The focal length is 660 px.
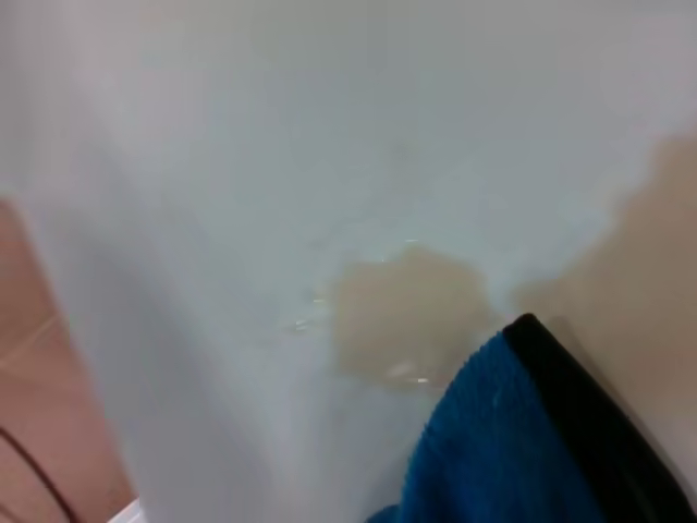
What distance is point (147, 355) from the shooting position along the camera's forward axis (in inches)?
10.58

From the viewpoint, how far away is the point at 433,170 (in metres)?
0.21

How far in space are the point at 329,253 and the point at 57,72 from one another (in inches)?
6.46

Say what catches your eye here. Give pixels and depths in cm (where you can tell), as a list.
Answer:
- rag [513,447]
- large puddle [644,294]
- small blot [402,316]: 21.4 cm

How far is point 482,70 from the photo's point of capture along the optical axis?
208mm

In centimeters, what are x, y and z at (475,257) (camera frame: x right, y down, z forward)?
(3.7, -0.2, 20.3)

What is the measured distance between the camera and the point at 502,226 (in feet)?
0.66

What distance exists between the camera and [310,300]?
232mm

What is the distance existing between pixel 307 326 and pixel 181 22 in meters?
0.14

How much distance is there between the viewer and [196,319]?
257 mm

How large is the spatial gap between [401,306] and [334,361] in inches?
1.26

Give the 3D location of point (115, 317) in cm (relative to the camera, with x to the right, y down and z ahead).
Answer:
(-10.1, 2.3, 27.9)

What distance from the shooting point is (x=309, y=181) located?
0.780 ft

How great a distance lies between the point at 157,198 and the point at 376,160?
102mm

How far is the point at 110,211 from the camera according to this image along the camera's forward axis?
0.935 feet
